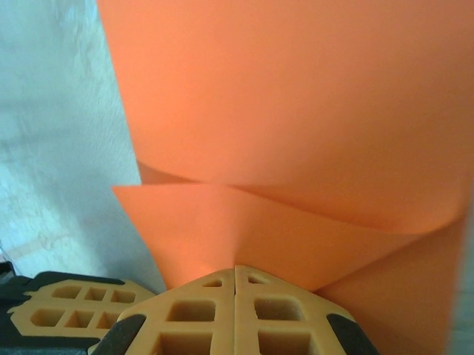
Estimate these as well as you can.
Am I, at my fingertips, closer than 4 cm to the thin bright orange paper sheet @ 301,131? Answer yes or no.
No.
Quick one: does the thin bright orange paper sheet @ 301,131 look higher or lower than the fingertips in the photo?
Higher.
